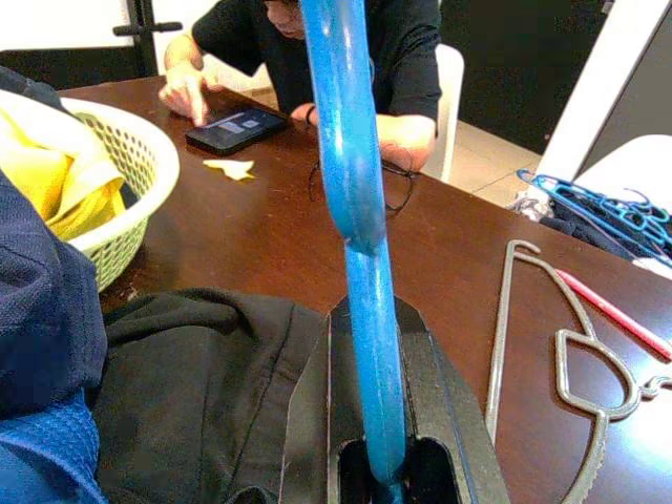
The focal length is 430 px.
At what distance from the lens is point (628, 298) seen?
0.436 metres

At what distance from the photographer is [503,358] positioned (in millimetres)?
349

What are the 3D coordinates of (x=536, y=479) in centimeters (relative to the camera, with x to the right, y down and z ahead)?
(13.0, 15.1, 27.1)

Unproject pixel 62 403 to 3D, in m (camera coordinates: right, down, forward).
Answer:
(-0.133, 0.077, 0.206)

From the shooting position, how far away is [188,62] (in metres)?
0.758

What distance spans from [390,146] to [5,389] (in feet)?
1.751

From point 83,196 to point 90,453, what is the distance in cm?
17.5

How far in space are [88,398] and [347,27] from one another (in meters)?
0.256

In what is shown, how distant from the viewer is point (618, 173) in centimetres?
83.4

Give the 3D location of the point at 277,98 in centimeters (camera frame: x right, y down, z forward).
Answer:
(-11.5, -29.8, 85.0)

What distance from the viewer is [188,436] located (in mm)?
233

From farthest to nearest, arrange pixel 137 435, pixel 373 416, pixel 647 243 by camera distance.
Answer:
pixel 647 243 > pixel 137 435 > pixel 373 416

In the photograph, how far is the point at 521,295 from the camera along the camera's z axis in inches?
16.49

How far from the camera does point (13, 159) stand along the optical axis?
286mm

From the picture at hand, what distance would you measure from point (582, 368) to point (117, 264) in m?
0.390

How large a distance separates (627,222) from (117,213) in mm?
763

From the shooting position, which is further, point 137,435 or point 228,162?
point 228,162

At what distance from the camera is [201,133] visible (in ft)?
2.030

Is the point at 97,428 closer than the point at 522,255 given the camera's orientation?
Yes

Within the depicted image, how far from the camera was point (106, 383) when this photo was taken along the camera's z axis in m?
0.244

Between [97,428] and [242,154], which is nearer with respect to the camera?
[97,428]

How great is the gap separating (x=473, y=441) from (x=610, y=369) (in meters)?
0.365

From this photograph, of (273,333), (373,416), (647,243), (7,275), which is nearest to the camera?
(373,416)
